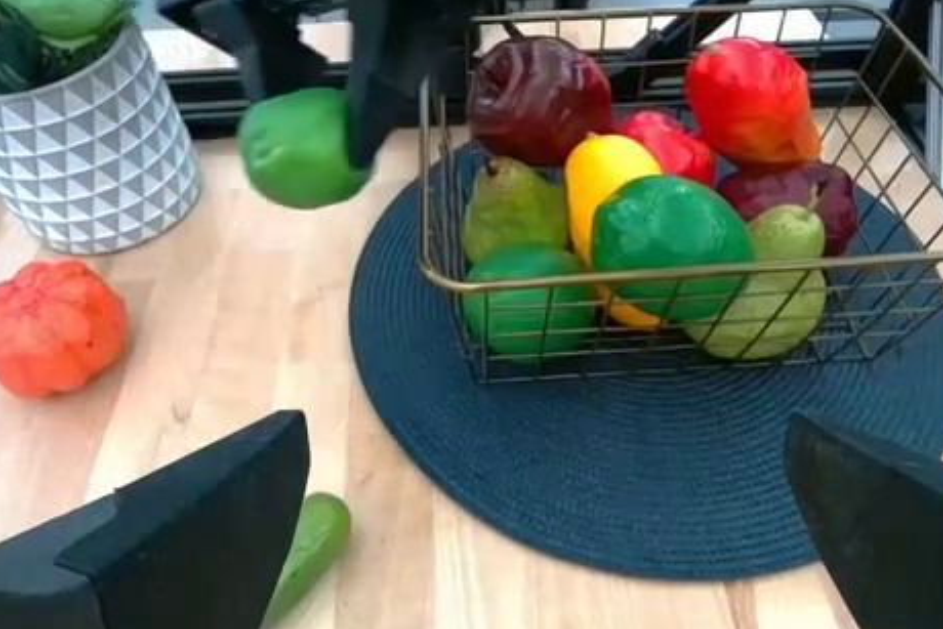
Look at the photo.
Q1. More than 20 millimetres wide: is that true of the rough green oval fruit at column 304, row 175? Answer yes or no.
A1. yes

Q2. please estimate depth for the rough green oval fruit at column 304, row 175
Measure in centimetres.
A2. about 26.1 centimetres

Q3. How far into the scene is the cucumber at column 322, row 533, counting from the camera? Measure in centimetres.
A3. about 30.7 centimetres

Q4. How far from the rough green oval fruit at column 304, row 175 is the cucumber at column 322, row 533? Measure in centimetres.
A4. about 16.2 centimetres

